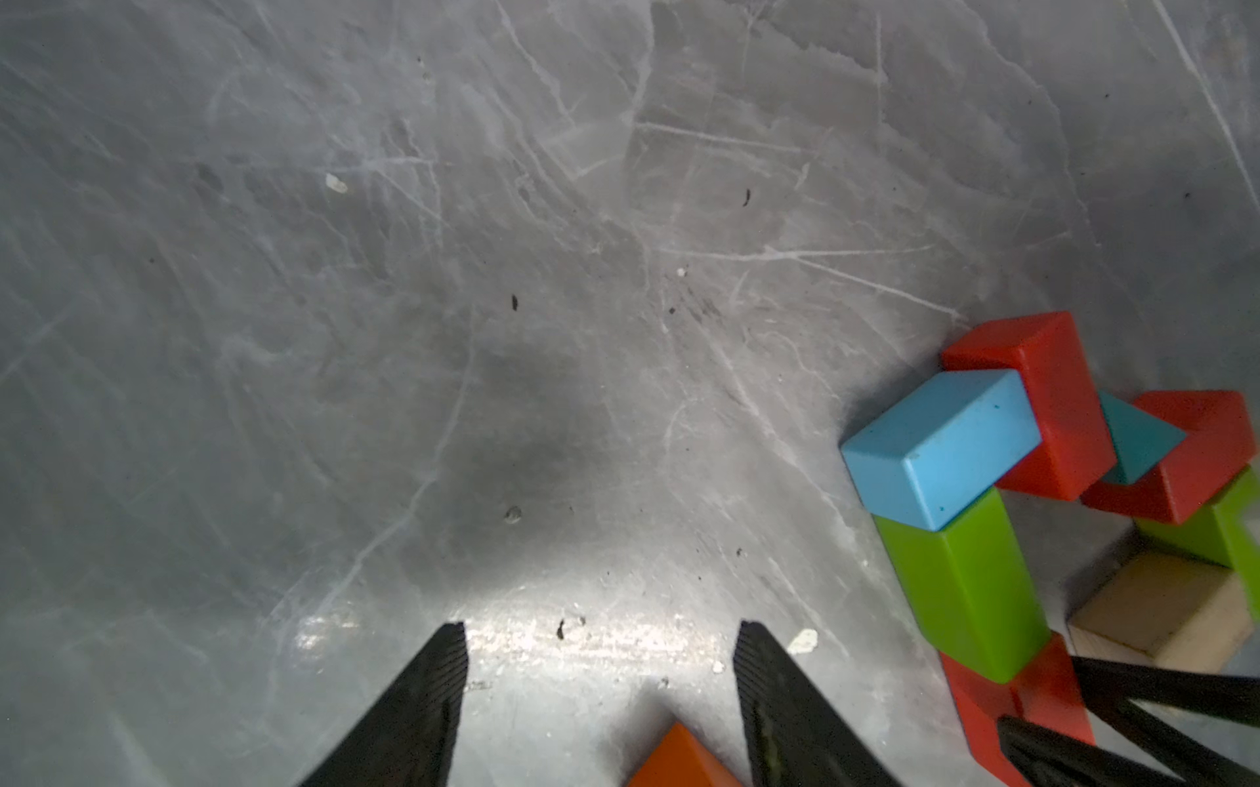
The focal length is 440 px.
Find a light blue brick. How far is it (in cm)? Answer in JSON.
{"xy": [934, 452], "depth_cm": 14.6}
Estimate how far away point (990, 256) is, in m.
0.187
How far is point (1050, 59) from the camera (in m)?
0.194
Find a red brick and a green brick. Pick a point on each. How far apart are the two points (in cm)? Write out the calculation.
Red brick: pixel (1034, 345), depth ≈ 15.5 cm
Green brick: pixel (960, 566), depth ≈ 14.9 cm
Gap across the image ≈ 7.7 cm
Depth gap = 15.5 - 14.9 = 0.6 cm
Distance = √(gap across the image² + depth gap²) = √(7.7² + 0.6²) = 7.7 cm
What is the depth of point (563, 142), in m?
0.141
